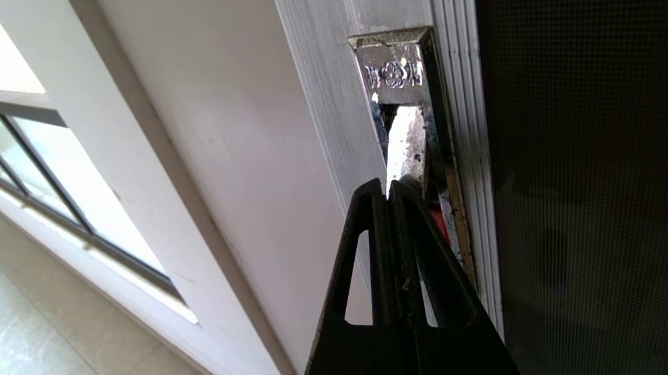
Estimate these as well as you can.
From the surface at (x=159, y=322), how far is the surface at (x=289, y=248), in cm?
~156 cm
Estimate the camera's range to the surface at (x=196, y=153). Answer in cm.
~77 cm
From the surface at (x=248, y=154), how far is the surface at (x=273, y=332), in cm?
~61 cm
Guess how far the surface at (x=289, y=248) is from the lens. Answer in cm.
~74 cm
